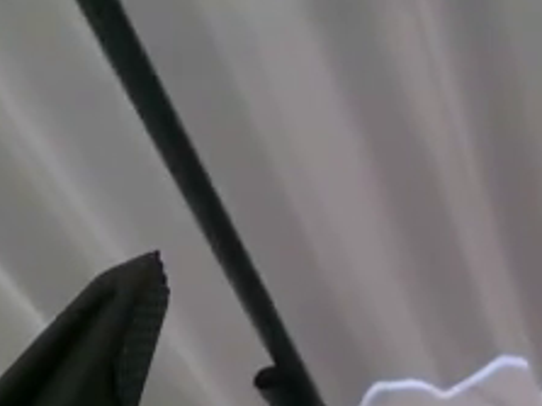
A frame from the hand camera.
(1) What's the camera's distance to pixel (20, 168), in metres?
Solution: 1.28
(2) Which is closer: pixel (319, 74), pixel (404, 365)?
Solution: pixel (319, 74)
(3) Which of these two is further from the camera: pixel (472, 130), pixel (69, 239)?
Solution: pixel (69, 239)
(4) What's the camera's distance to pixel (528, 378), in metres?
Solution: 1.41
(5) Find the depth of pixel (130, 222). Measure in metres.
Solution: 1.33
